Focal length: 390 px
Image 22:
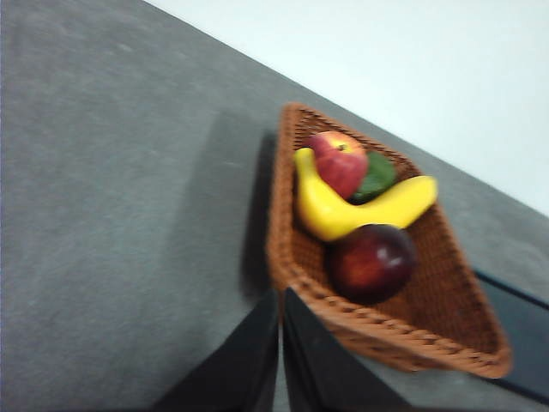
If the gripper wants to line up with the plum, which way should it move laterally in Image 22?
right
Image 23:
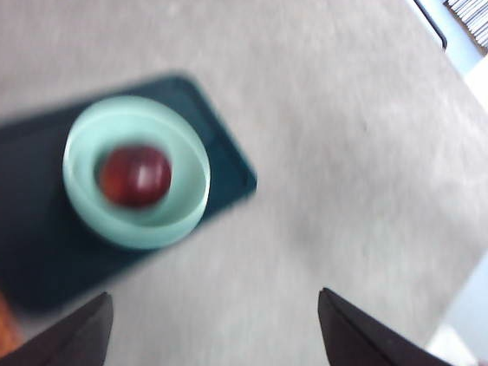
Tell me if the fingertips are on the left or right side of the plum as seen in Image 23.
right
